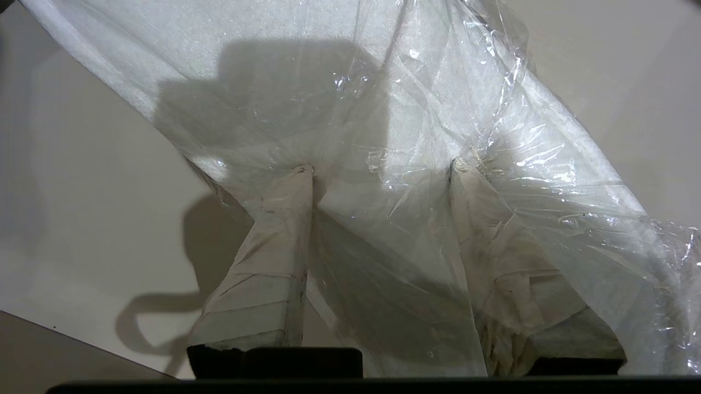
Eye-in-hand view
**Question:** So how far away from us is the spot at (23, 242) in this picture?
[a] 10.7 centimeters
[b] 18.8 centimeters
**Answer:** [a]

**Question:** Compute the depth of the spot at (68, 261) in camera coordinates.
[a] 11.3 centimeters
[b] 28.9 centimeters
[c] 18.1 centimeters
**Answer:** [a]

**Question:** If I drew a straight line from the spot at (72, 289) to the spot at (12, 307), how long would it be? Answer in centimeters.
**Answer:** 2.0 centimeters

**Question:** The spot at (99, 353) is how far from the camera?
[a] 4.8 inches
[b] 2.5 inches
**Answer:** [a]

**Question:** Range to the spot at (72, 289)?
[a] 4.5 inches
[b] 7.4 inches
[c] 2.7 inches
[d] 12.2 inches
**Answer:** [a]

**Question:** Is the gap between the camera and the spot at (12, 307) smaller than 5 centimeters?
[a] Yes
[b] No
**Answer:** [b]

